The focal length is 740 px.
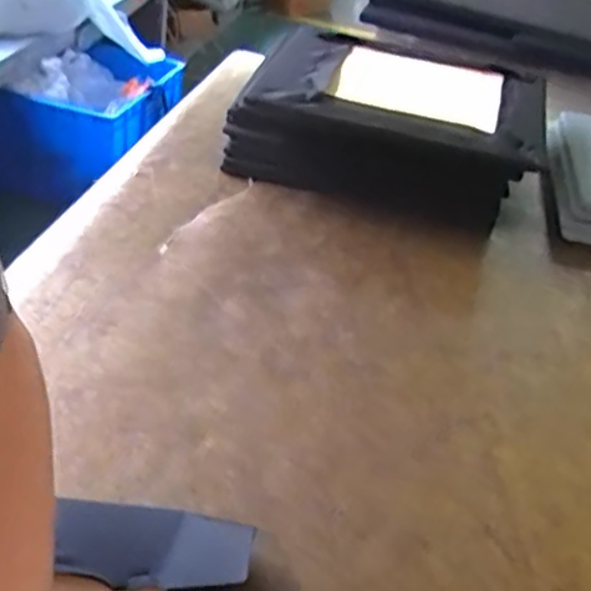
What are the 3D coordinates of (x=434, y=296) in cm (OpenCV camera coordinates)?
(13.3, 0.1, 71.2)

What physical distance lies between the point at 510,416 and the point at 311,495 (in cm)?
19.2

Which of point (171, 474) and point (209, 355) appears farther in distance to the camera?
point (209, 355)

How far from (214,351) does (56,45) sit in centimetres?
201.4

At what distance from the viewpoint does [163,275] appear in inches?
27.13

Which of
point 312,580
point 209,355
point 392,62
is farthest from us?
point 392,62

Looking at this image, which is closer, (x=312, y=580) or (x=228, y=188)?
(x=312, y=580)

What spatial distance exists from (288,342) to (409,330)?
0.114 meters

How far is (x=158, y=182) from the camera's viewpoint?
814 mm

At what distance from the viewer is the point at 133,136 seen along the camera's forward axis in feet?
7.102

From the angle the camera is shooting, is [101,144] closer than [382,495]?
No

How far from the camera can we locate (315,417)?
0.573m

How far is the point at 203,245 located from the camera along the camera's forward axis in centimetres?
73.0

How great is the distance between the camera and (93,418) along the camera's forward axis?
542 mm

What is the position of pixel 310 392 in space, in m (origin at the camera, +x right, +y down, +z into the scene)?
(0.012, 0.077, 0.594)

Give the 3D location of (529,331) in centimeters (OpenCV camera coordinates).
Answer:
(21.8, 3.3, 69.8)

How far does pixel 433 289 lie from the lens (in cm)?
71.9

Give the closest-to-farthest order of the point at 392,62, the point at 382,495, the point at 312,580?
the point at 312,580, the point at 382,495, the point at 392,62

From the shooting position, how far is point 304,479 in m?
0.531

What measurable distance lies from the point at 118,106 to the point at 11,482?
2.195 meters

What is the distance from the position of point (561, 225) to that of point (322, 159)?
0.285 meters

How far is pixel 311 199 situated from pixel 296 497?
16.20 inches

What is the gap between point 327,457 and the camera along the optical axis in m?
0.545
